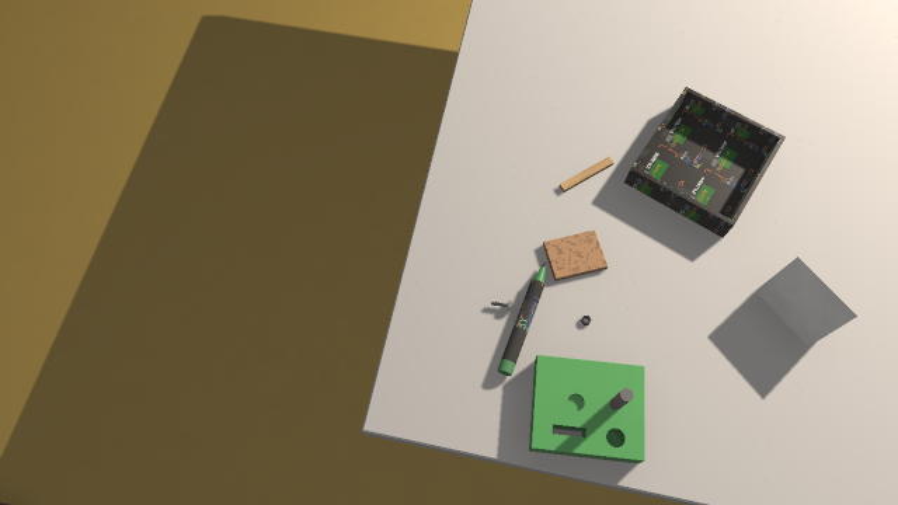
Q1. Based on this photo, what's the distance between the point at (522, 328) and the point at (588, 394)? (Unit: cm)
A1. 9.6 centimeters

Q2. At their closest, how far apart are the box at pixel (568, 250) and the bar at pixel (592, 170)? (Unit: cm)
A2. 5.9 centimeters

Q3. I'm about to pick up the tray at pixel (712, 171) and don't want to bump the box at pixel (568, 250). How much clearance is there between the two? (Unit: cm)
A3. 7.8 centimeters

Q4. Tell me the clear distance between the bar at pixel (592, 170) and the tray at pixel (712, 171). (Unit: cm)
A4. 2.3 centimeters

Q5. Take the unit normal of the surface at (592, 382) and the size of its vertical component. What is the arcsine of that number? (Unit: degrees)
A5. 90°

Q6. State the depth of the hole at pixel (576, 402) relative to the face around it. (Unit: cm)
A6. 0.5 centimeters

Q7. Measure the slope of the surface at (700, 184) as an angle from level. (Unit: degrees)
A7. 0°

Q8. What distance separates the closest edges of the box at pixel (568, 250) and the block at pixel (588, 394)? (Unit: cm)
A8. 9.3 centimeters

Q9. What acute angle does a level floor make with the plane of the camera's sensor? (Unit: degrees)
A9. 23°

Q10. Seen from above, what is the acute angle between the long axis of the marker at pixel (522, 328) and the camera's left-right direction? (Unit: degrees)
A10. 68°

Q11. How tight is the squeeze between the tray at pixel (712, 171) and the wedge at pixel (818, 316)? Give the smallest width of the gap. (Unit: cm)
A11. 6.7 centimeters

